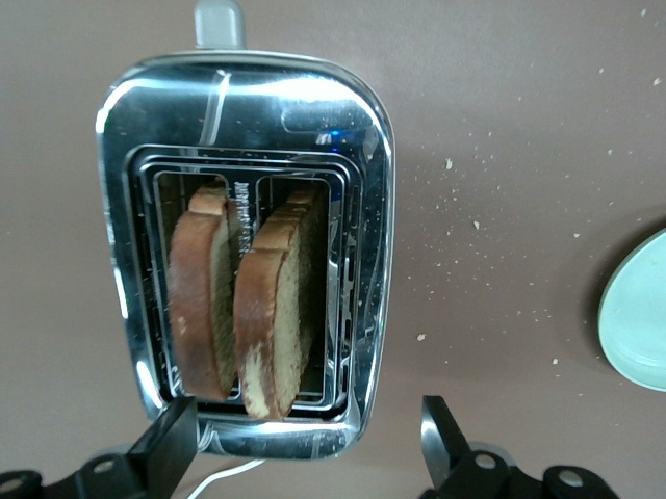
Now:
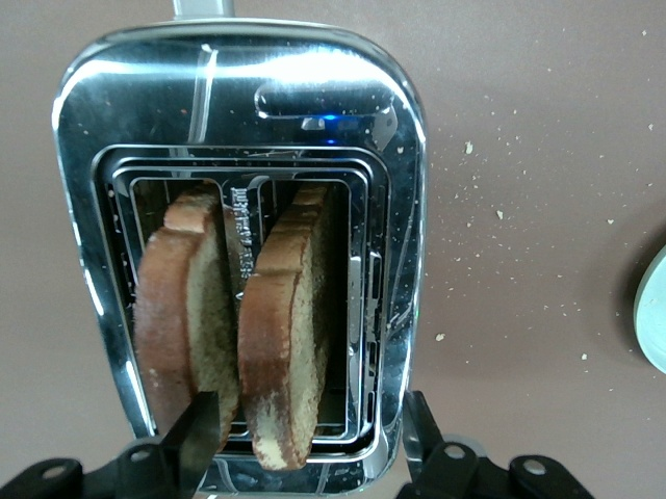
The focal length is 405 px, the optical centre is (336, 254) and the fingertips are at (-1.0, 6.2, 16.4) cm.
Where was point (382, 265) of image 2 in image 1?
[355, 252]
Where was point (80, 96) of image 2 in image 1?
[122, 105]
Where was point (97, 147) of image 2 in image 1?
[131, 145]
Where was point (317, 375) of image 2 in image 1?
[301, 349]
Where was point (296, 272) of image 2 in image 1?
[283, 251]
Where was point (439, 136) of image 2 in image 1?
[422, 153]
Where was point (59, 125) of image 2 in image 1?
[104, 127]
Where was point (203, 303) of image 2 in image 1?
[219, 271]
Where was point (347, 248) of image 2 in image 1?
[327, 236]
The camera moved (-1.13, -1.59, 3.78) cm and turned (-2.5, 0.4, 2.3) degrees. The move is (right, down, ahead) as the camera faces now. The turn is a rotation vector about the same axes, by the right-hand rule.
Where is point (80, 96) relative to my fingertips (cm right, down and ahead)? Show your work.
Same point in image 1: (122, 105)
Lens distortion: small
Without the rotation = (122, 105) rotated by (2.5, -0.4, -2.3) degrees = (108, 93)
Disparity in x = 108 - 80 = 28 px
Pixels from centre = 108 - 336 = -228 px
Depth = (focal length * move right - pixels from centre * move ahead) / disparity = (405 * (-1.13) - (-228) * 3.78) / 28 = (-457.65 - (-861.84)) / 28 = 404.19 / 28 = 14.4 cm
Right of the camera = (x - centre x) * depth / focal length = (80 - 336) * 14.4 / 405 = -9.1 cm
Down from the camera = (y - centre y) * depth / focal length = (96 - 254) * 14.4 / 405 = -5.6 cm
From the fingertips = (right, down, depth) - fingertips = (-9.1, -5.6, 14.4) - (-1.0, 6.2, 16.4) = (-8.1, -11.8, -2.0) cm
Is that point where the fingertips would close? no
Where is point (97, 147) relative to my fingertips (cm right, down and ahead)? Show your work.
Same point in image 1: (131, 145)
Lens distortion: small
Without the rotation = (131, 145) rotated by (2.5, -0.4, -2.3) degrees = (120, 134)
Disparity in x = 120 - 97 = 23 px
Pixels from centre = 120 - 336 = -216 px
Depth = (focal length * move right - pixels from centre * move ahead) / disparity = (405 * (-1.13) - (-216) * 3.78) / 23 = (-457.65 - (-816.48)) / 23 = 358.83 / 23 = 15.6 cm
Right of the camera = (x - centre x) * depth / focal length = (97 - 336) * 15.6 / 405 = -9.2 cm
Down from the camera = (y - centre y) * depth / focal length = (147 - 254) * 15.6 / 405 = -4.1 cm
From the fingertips = (right, down, depth) - fingertips = (-9.2, -4.1, 15.6) - (-1.0, 6.2, 16.4) = (-8.2, -10.3, -0.8) cm
Is that point where the fingertips would close? no
